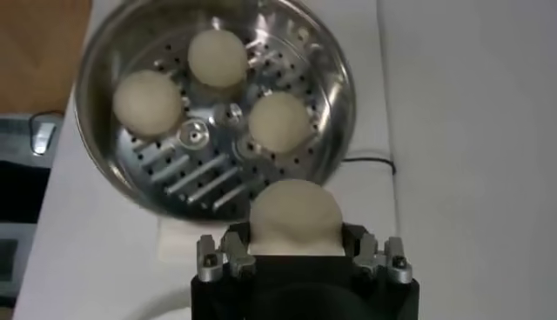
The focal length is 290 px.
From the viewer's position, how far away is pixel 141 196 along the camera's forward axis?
309mm

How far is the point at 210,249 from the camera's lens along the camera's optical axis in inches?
6.32

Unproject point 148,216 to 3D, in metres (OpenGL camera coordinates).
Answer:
(-0.219, -0.091, -0.465)

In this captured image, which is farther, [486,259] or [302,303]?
[486,259]

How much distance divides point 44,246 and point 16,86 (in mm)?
1174

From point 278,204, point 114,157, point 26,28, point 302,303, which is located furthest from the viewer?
point 26,28

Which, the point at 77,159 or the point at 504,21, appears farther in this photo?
the point at 77,159

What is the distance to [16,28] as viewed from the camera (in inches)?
49.59

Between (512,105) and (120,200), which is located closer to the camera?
(512,105)

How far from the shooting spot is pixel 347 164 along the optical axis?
547 mm

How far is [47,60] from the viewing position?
124.9 centimetres

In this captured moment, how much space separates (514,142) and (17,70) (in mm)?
1702

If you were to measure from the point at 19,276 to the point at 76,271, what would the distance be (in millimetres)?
634

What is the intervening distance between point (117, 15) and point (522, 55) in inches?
17.92

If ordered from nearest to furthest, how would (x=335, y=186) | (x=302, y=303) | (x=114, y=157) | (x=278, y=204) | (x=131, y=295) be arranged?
(x=302, y=303), (x=278, y=204), (x=114, y=157), (x=131, y=295), (x=335, y=186)

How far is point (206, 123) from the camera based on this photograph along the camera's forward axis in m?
0.369

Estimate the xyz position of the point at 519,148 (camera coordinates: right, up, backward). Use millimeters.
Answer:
(265, 15, -315)

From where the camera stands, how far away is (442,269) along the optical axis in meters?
0.414

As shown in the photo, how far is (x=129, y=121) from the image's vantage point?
322mm

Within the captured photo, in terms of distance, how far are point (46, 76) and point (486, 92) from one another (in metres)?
1.578

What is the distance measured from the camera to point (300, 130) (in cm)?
34.9

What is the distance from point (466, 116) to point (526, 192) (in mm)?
132

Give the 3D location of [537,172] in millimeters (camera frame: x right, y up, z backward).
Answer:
(266, -12, -294)
